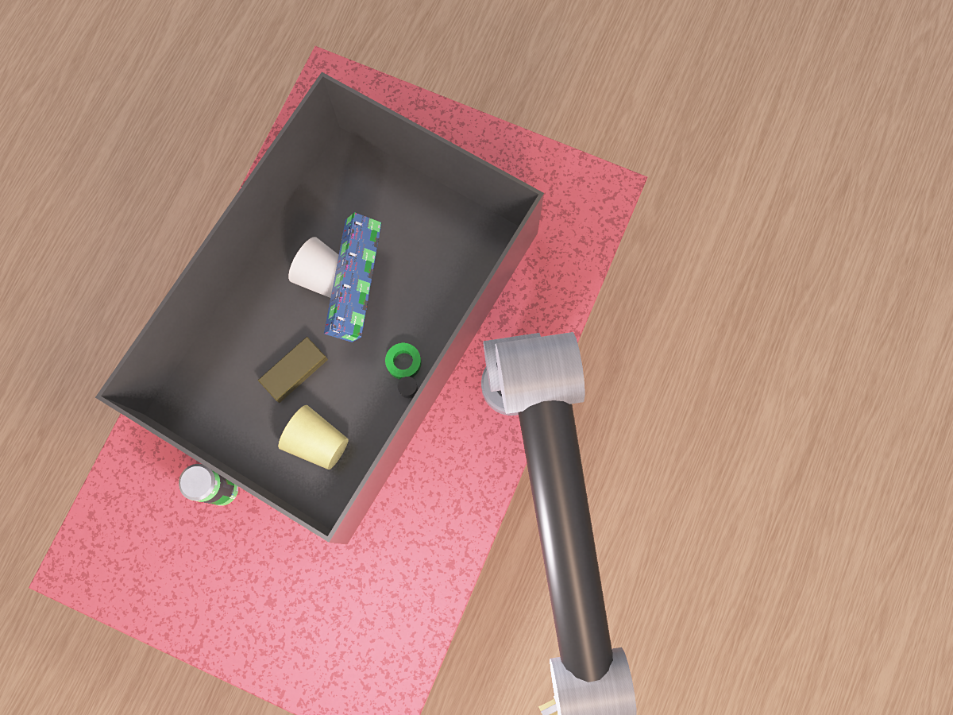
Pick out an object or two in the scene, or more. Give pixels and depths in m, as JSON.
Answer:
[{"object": "cup", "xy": [314, 267], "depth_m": 1.410}]

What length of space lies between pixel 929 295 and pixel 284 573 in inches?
64.43

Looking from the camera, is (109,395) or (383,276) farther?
(383,276)

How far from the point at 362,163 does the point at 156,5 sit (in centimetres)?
115.9

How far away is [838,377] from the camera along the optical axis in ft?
6.811

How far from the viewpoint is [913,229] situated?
215.5 centimetres

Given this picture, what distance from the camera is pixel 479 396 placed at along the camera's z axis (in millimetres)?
1444

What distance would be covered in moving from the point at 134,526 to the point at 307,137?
682 mm

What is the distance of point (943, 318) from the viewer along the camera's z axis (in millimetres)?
2105

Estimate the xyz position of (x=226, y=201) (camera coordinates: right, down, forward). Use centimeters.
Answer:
(-61.5, -38.4, 218.8)

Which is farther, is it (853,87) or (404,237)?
(853,87)

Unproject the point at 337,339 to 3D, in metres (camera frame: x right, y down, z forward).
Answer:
(-0.228, -0.029, 1.464)

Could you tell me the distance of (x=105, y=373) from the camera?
2094 millimetres

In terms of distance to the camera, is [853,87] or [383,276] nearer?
[383,276]

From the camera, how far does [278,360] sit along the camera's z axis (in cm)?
145.7

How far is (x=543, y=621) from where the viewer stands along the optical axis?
77.19 inches

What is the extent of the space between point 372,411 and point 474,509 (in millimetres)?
228

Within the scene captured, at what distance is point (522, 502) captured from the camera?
2019 mm
